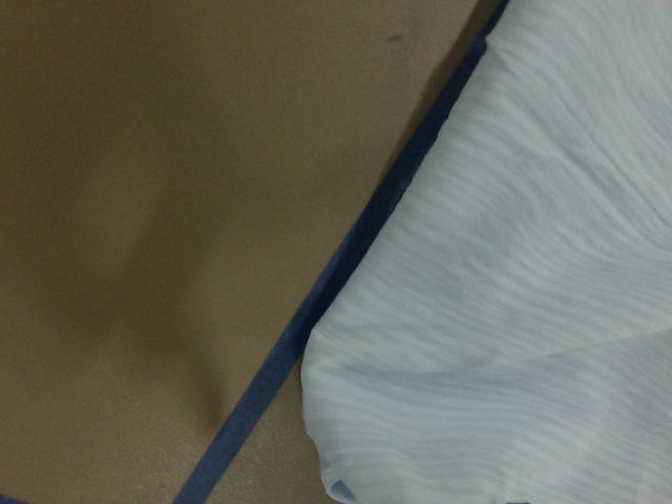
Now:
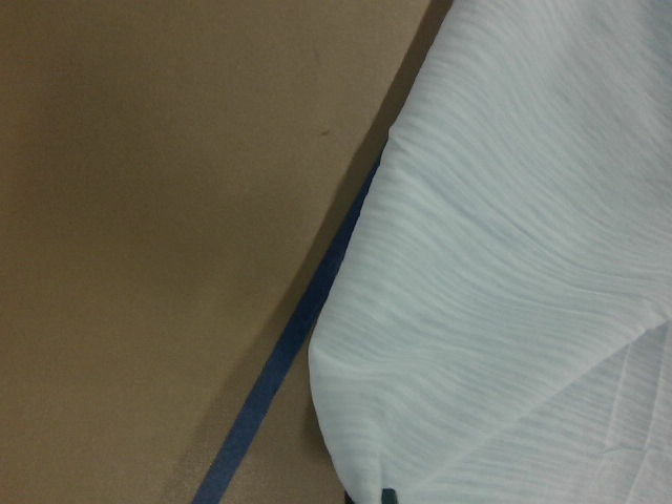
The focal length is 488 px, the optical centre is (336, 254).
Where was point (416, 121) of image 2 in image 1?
[526, 35]
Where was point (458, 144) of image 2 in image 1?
[573, 69]
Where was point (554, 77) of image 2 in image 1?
out of view
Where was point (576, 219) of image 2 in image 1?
out of view
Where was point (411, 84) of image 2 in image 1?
out of view
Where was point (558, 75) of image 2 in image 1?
out of view
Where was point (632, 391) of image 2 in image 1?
out of view
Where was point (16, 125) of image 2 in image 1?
out of view
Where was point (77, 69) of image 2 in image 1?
out of view
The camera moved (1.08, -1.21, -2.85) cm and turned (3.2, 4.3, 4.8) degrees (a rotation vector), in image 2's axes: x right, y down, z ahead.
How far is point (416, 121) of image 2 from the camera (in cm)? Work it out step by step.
Match in image 1: (526, 35)
Lens distortion: small
With the camera's turn undone = (526, 35) rotated by (-3.2, -4.3, -4.8) degrees = (464, 59)
Disparity in y = 59 − 121 = -62 px
Pixels from centre = 59 − 254 = -195 px
Depth = (focal length × move down − pixels from centre × move ahead) / disparity = (488 × (-1.21) − (-195) × (-2.85)) / (-62) = (-590.48 − 555.75) / (-62) = -1146.23 / (-62) = 18.5 cm
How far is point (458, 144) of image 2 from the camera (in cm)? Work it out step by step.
Match in image 1: (573, 69)
Lens distortion: small
With the camera's turn undone = (573, 69) rotated by (-3.2, -4.3, -4.8) degrees = (511, 88)
Disparity in y = 88 − 144 = -56 px
Pixels from centre = 88 − 254 = -166 px
Depth = (focal length × move down − pixels from centre × move ahead) / disparity = (488 × (-1.21) − (-166) × (-2.85)) / (-56) = (-590.48 − 473.1) / (-56) = -1063.58 / (-56) = 19.0 cm
